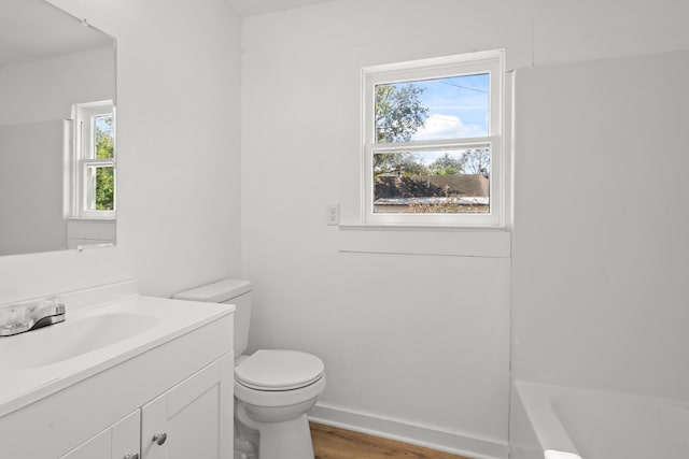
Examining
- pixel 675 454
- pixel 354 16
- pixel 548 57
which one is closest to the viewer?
pixel 675 454

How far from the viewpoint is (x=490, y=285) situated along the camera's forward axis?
5.82 feet

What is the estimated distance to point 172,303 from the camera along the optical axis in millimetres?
1333

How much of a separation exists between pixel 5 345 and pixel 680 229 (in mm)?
2337

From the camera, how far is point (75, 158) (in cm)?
128

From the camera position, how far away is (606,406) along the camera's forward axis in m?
1.49

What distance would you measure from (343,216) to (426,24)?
1.08 m

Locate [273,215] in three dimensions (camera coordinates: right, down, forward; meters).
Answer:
(-0.42, -0.08, 2.15)

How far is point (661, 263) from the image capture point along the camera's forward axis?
151 cm

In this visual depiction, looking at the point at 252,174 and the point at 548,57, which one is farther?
the point at 252,174

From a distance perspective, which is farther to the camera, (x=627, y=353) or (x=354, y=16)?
(x=354, y=16)

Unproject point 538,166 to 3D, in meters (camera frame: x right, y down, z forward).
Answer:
(0.88, -0.29, 1.64)

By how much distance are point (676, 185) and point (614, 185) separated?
0.72ft

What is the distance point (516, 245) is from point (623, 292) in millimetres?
462

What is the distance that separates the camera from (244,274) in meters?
2.22

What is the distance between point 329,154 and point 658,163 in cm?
149

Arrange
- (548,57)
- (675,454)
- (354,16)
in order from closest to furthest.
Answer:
(675,454), (548,57), (354,16)

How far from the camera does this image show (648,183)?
4.97ft

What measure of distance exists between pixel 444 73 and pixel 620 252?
1.20 metres

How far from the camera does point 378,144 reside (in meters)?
2.03

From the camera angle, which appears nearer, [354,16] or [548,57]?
[548,57]

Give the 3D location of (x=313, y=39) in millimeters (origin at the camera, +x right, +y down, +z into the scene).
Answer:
(-174, -1079, 2051)

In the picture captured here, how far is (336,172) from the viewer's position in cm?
202
